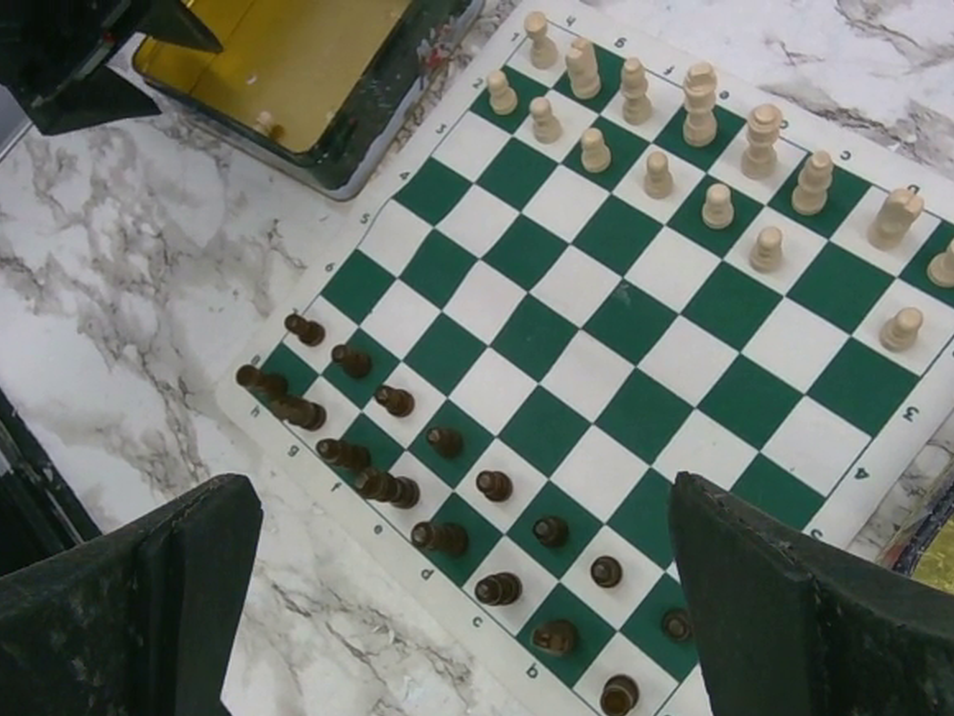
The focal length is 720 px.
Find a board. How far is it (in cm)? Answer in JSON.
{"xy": [575, 321], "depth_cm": 39.0}
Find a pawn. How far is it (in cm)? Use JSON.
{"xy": [898, 332], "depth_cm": 32.4}
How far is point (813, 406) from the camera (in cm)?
34.6
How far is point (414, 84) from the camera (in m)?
0.445
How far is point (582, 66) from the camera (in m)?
0.397
